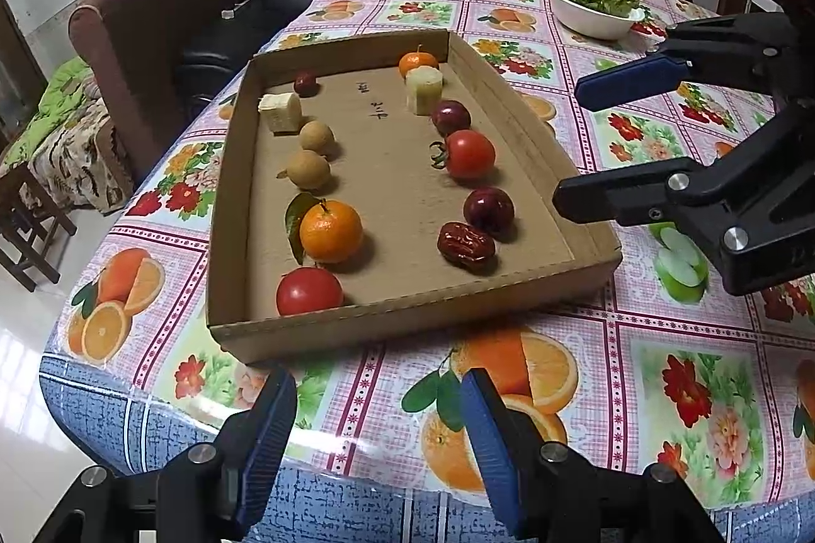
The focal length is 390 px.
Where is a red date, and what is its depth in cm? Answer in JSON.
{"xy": [461, 243], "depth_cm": 19.9}
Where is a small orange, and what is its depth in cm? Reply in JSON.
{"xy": [332, 226], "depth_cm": 19.7}
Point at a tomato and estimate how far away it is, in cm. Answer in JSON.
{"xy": [307, 288], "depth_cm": 17.7}
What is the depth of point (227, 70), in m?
1.11
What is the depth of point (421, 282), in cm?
20.6
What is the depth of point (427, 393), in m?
0.17
